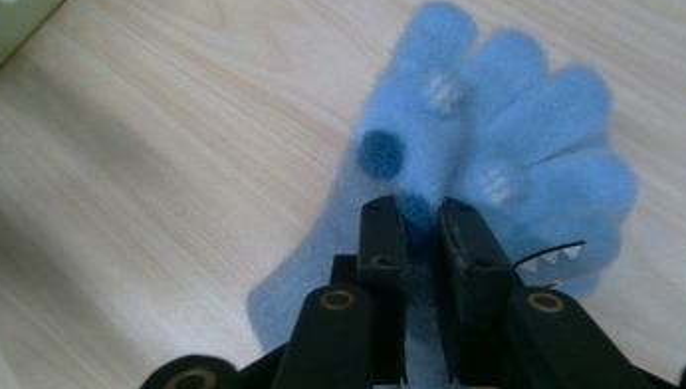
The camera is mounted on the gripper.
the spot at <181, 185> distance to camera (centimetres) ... 19
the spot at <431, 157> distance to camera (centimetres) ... 9
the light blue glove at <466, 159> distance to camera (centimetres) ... 10
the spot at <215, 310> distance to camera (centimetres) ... 18
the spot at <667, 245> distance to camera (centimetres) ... 14
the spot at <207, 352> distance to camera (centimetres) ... 17
